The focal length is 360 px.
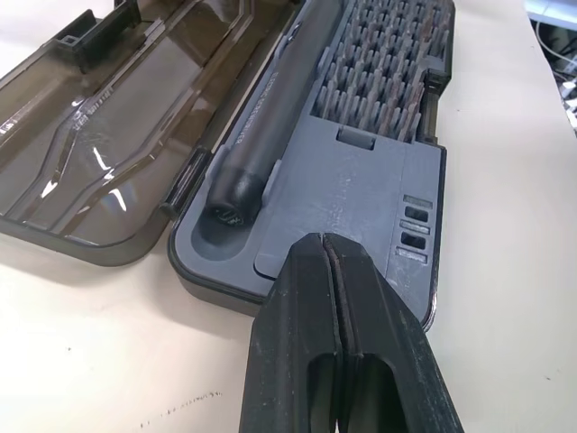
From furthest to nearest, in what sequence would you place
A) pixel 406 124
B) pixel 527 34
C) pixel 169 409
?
pixel 527 34 > pixel 406 124 > pixel 169 409

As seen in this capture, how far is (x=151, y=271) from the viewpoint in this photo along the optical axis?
0.12 metres

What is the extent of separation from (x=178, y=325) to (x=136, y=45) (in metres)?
0.14

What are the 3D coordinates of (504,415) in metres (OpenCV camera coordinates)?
(0.068, 0.063, 0.112)

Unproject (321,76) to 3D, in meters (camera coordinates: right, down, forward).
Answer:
(0.014, -0.063, 0.158)

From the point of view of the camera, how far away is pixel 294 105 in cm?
13.4

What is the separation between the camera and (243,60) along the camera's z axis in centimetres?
17.5

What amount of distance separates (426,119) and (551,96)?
0.342 feet

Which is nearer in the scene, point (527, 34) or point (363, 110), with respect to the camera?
point (363, 110)

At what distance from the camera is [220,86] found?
16.1 cm

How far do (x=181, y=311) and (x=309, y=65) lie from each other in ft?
0.36

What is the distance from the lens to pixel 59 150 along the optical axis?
0.13 metres

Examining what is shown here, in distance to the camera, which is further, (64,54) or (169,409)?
(64,54)

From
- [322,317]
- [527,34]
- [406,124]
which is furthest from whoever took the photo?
[527,34]

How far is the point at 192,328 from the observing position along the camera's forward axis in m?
0.12

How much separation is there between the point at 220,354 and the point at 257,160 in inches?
2.48

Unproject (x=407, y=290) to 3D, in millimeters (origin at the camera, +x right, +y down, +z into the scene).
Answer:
(36, 22, 107)

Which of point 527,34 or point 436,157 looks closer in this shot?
point 436,157

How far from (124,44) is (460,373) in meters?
0.20

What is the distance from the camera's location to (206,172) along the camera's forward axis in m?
0.12

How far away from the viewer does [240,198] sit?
10.8 centimetres

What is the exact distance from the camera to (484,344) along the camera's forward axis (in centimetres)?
12.2

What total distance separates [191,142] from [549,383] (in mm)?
154
